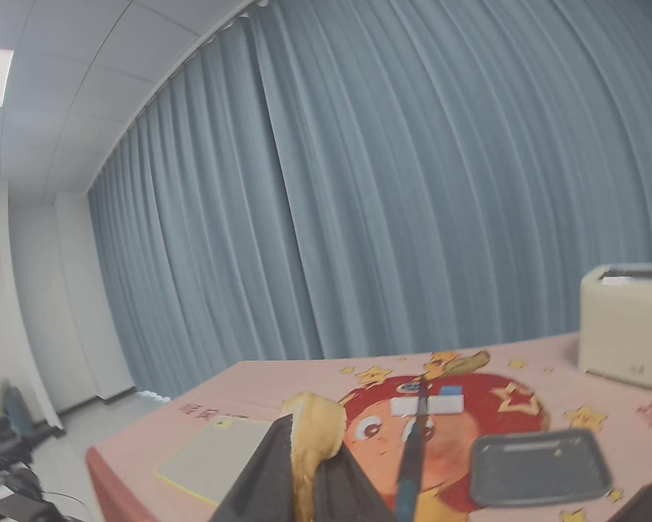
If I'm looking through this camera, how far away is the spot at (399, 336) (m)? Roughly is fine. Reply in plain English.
The z-distance from the camera to the spot at (399, 336) is 1.10m.
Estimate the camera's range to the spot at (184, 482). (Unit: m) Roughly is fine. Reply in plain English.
The spot at (184, 482) is at a depth of 0.25m.
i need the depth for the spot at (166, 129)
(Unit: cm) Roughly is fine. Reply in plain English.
The spot at (166, 129) is at a depth of 169cm.
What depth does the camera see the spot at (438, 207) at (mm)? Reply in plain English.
In camera coordinates, the spot at (438, 207) has a depth of 975mm.
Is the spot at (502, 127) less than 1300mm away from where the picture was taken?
yes
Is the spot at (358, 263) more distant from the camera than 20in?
yes
